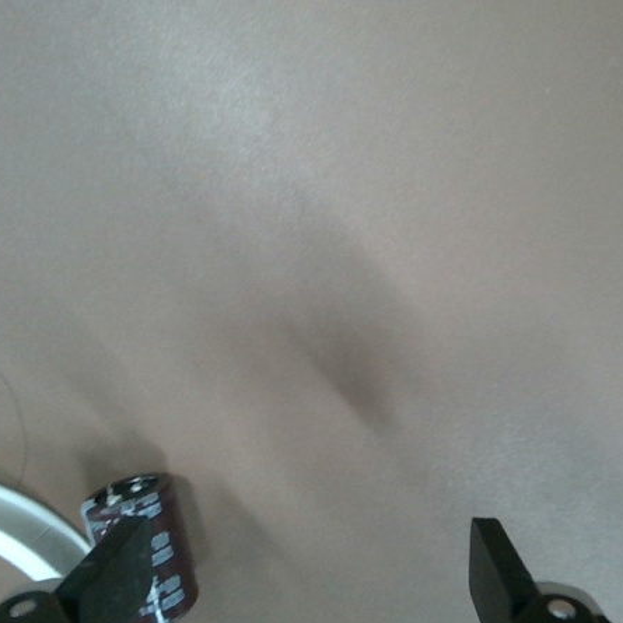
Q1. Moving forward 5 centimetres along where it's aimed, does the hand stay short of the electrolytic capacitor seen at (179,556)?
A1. No

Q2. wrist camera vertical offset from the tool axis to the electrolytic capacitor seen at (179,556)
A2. Down: 1.3 centimetres

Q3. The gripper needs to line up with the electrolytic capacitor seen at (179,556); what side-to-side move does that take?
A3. Left: 4.6 centimetres

